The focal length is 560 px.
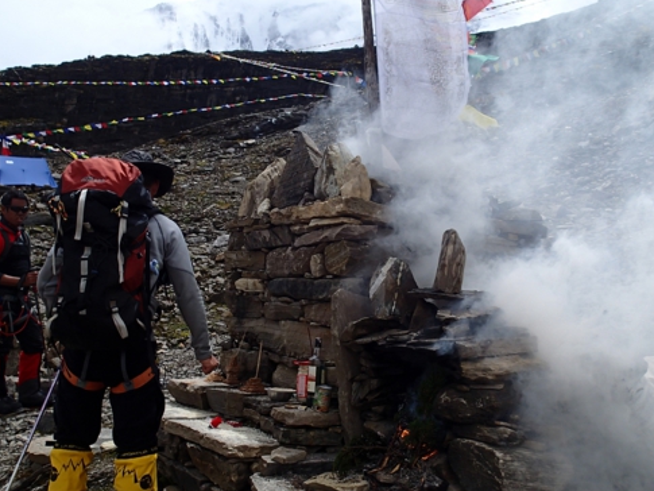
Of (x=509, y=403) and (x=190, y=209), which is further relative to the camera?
(x=190, y=209)

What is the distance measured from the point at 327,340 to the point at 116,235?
66.4 inches

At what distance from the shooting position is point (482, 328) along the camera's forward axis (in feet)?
10.2

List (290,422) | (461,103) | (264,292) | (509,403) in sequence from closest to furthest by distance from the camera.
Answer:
(509,403)
(290,422)
(264,292)
(461,103)

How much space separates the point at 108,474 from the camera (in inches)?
159

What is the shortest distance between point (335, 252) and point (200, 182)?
40.5ft

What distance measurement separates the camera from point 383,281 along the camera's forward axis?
11.5ft

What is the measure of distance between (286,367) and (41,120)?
22.8m

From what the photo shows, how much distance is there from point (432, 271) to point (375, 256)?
47cm

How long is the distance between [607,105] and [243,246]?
1001 centimetres

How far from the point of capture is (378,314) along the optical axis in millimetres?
3484

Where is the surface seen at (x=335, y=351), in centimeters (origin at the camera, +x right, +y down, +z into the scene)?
(5, 66, 346)

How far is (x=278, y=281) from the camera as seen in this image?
4.28 meters

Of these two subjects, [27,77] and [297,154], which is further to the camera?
[27,77]

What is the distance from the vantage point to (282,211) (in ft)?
14.2

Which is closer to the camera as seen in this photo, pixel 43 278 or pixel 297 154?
pixel 43 278

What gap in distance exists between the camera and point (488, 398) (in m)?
2.76

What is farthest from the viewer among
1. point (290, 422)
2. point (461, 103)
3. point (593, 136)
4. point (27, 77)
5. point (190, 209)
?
point (27, 77)

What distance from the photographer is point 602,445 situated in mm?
2832

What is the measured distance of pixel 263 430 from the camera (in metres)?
3.62

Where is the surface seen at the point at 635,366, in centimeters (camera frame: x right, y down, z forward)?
(162, 63, 296)

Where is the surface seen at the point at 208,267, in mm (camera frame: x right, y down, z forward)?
(-2183, 413, 10281)

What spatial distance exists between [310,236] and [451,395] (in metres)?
1.59
